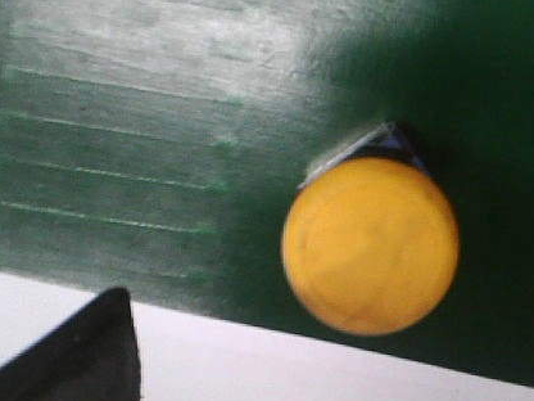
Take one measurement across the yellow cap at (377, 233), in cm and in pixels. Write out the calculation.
True size ≈ 3.8 cm
Edge pixels: (292, 289), (442, 192)
Size in pixels = √((442 − 292)² + (289 − 192)²) = 179 px
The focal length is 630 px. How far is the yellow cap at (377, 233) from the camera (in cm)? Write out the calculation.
Depth = focal length × true size / size in pixels = 630 × 3.8 / 179 = 13.4 cm
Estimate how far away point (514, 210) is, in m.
0.208
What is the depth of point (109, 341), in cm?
10.1
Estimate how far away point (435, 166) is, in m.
0.207
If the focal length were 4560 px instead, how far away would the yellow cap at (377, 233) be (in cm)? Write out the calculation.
Depth = focal length × true size / size in pixels = 4560 × 3.8 / 179 = 96.8 cm
